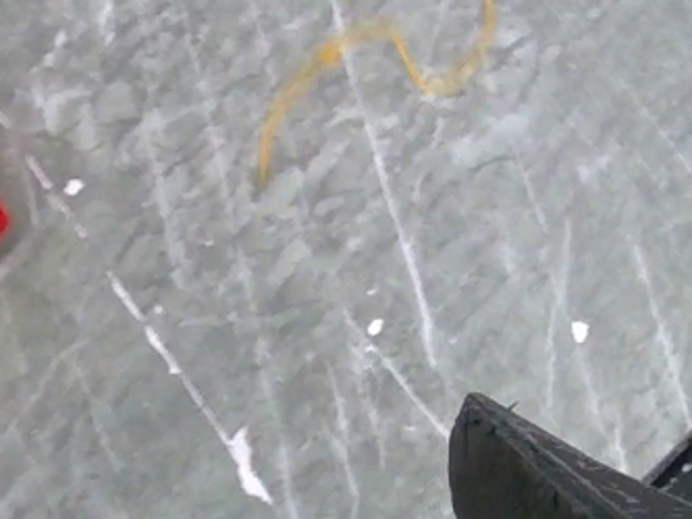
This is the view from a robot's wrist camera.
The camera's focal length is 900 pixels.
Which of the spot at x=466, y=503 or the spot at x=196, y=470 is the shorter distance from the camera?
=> The spot at x=466, y=503
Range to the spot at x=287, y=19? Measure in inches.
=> 16.5 inches
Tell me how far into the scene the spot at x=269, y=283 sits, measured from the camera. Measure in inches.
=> 15.1 inches
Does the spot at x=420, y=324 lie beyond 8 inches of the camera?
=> Yep
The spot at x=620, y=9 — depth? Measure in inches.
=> 19.8 inches
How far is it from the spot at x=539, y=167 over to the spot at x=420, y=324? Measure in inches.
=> 4.2 inches
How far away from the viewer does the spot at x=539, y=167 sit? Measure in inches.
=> 18.0 inches
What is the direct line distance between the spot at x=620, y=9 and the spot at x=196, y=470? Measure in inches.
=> 13.1 inches
